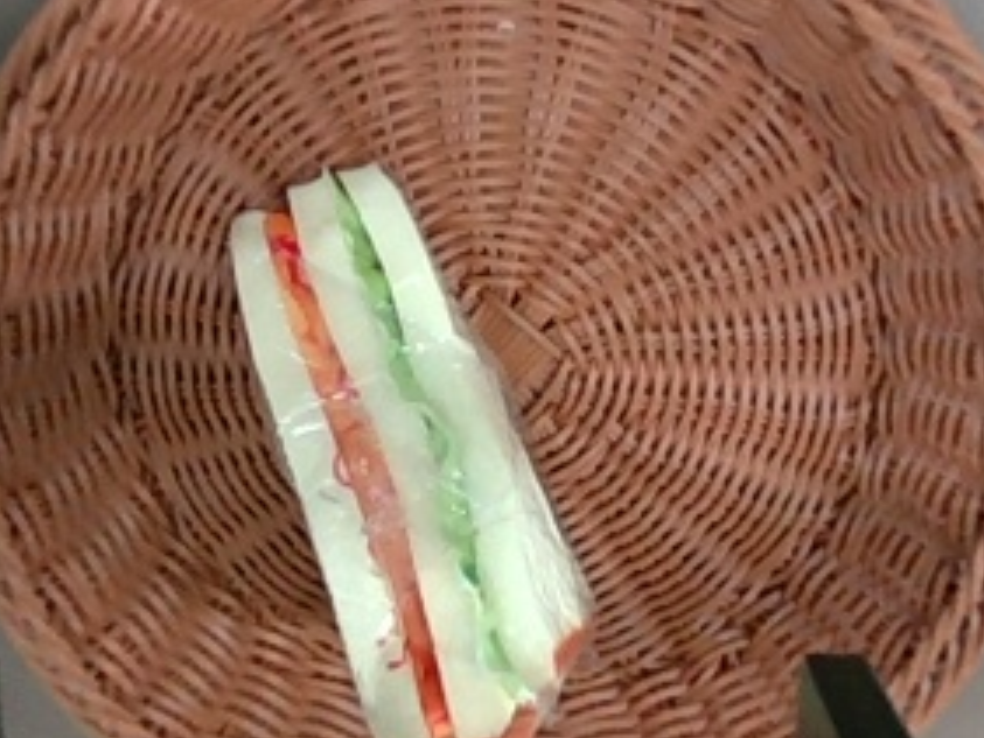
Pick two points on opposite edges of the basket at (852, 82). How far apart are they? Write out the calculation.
Physical size ≈ 28.9 cm
Opposite edges: (42, 674), (951, 19)
Apparent size = sqrt((951 - 42)^2 + (674 - 19)^2) = 1120 px
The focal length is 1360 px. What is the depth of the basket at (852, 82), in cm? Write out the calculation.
Distance = focal length * physical size / apparent size = 1360 * 28.9 / 1120 = 35.1 cm
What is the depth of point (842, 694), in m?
0.13
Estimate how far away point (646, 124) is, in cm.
36.7
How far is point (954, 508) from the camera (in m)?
0.36
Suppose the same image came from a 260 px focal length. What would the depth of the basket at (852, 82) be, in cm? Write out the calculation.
Distance = focal length * physical size / apparent size = 260 * 28.9 / 1120 = 6.7 cm
